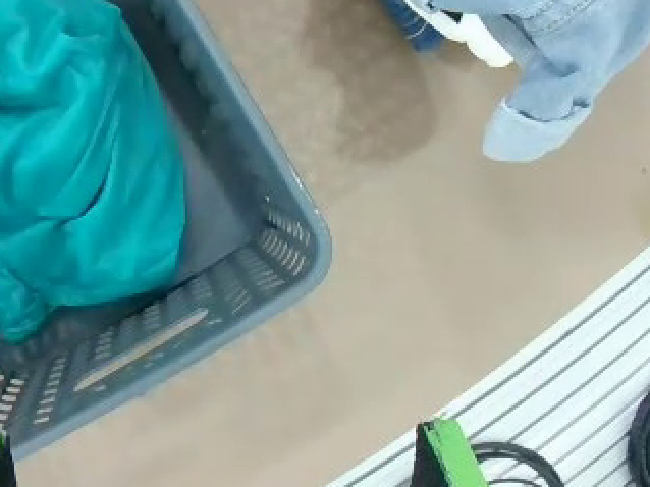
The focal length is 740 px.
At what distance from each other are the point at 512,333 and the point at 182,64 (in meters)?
0.290

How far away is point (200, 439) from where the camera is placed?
0.476 meters

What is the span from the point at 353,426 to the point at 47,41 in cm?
32.0

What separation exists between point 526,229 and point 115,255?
27.8 cm

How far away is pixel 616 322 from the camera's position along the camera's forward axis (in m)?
0.701

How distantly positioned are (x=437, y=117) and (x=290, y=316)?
161 millimetres

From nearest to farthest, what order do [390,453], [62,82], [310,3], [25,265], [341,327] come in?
[62,82] → [25,265] → [310,3] → [341,327] → [390,453]

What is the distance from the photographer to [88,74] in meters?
0.333

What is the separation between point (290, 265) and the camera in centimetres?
36.6

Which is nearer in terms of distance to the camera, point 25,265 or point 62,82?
point 62,82

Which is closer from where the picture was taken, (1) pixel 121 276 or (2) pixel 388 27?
(1) pixel 121 276

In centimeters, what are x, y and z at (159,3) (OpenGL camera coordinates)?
(-8.5, 12.7, -36.8)

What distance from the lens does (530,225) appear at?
1.651 feet

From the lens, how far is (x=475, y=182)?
1.606 feet

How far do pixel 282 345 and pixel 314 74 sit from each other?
0.574ft

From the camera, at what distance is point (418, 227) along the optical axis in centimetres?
48.5

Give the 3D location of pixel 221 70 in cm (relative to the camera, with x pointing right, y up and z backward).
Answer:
(-4.5, 7.7, -31.8)

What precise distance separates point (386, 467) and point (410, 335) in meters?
0.225

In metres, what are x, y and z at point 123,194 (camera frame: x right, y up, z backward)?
(-0.108, 0.026, -0.386)

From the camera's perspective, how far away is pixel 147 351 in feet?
1.239

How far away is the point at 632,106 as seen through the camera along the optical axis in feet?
1.671

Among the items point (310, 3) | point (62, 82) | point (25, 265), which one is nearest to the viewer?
point (62, 82)

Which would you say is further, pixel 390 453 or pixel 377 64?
pixel 390 453
